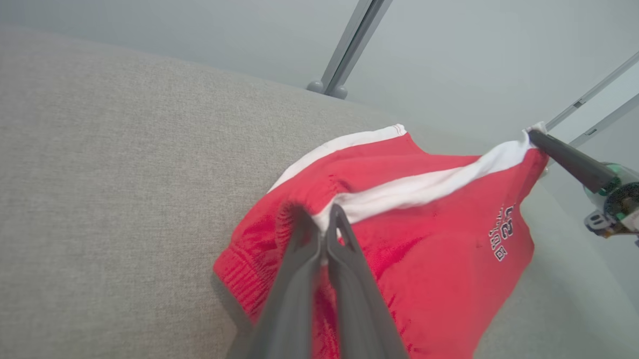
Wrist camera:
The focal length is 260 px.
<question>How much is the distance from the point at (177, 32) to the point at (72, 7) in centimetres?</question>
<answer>15.3 cm</answer>
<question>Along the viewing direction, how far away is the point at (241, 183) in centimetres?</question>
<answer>19.8 cm</answer>
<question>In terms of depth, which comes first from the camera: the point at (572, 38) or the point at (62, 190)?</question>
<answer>the point at (62, 190)</answer>
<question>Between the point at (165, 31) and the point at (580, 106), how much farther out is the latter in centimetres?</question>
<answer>54.1 cm</answer>
